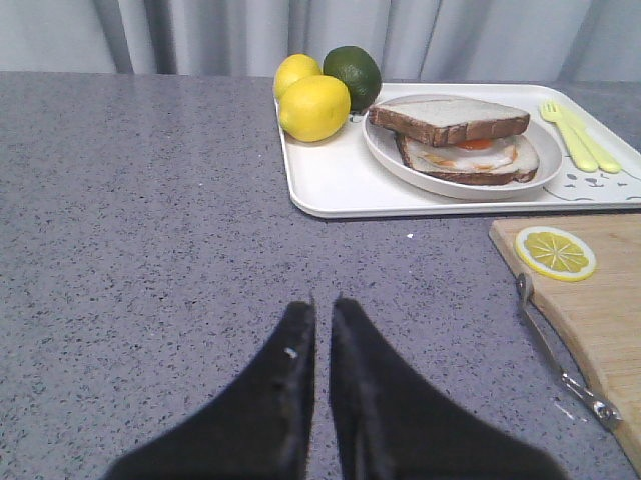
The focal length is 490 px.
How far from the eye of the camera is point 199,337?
31.2 centimetres

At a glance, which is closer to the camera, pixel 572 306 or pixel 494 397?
pixel 494 397

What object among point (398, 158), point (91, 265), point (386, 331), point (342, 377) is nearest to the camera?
point (342, 377)

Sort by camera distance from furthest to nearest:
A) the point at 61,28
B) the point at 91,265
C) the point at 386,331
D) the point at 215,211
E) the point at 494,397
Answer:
the point at 61,28 → the point at 215,211 → the point at 91,265 → the point at 386,331 → the point at 494,397

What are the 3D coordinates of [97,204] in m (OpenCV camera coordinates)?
(-0.187, -0.011, 0.413)

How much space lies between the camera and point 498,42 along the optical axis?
73.6 centimetres

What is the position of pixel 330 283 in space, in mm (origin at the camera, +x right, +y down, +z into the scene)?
(6, 48, 357)

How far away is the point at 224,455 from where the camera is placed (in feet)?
0.200

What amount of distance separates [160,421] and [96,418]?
0.112 feet

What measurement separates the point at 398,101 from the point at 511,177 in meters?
0.147

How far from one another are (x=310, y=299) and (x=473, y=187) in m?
0.177

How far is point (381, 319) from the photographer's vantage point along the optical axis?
0.334 metres

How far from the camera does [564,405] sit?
11.48 inches

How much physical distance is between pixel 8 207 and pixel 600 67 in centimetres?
77.5

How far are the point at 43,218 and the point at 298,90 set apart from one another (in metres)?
0.255

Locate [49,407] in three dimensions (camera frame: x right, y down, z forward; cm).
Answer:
(-14.8, 10.4, 27.0)

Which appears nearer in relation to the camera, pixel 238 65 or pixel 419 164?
pixel 419 164

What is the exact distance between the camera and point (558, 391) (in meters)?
0.300

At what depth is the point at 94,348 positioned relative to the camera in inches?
11.86

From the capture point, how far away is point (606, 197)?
18.77 inches

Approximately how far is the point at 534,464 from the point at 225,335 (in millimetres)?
273

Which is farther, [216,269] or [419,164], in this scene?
[419,164]

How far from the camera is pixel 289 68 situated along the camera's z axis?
0.543 metres
